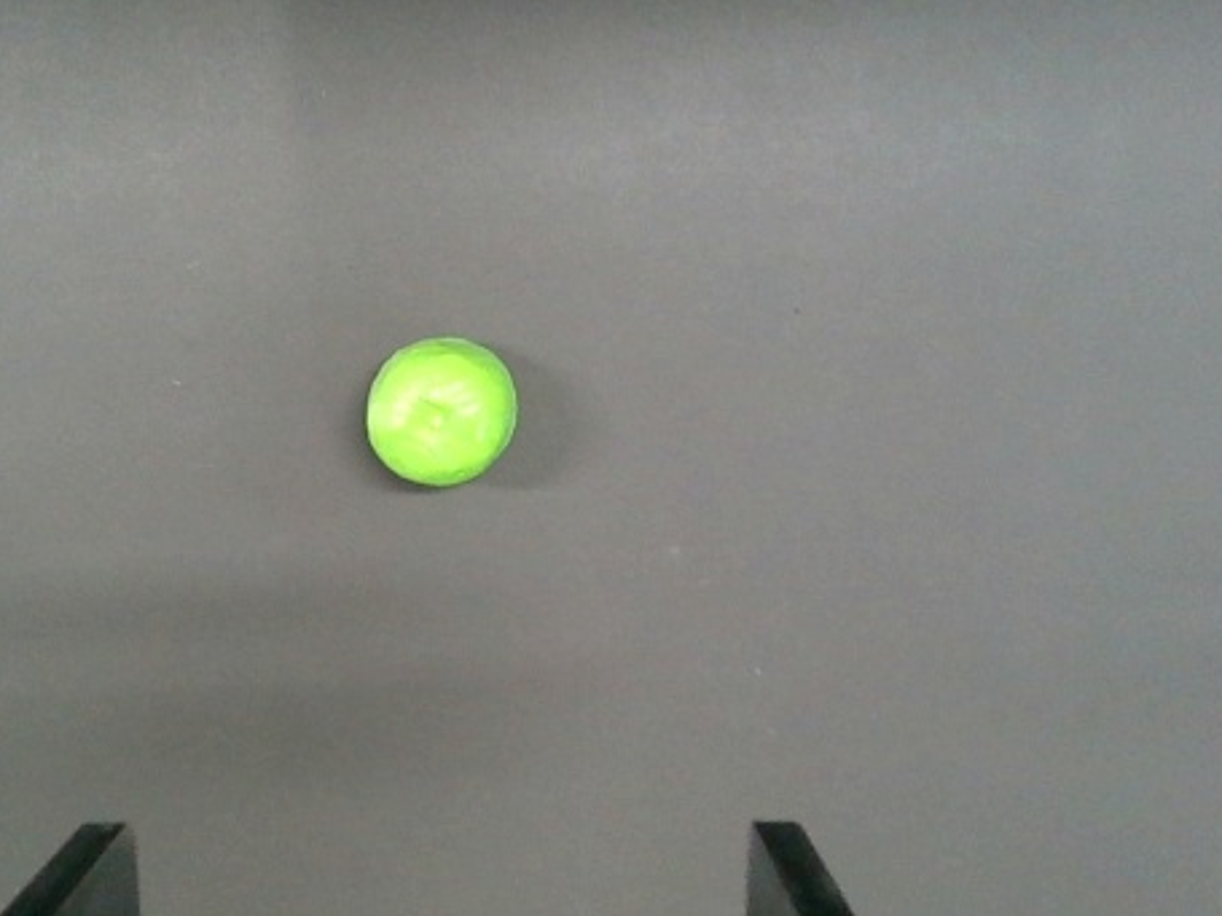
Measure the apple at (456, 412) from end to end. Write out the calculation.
Actual size ≈ 7.7 cm
Edges: (366, 412), (519, 412)
Apparent size = 519 − 366 = 153 px
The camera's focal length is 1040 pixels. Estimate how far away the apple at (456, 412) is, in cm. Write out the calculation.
Distance = focal length × actual size ÷ apparent size = 1040 × 7.7 ÷ 153 = 52.3 cm
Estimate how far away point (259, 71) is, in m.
0.539
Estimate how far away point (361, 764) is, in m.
0.619
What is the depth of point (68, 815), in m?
0.630
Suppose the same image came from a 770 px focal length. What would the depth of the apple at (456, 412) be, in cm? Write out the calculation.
Distance = focal length × actual size ÷ apparent size = 770 × 7.7 ÷ 153 = 38.8 cm
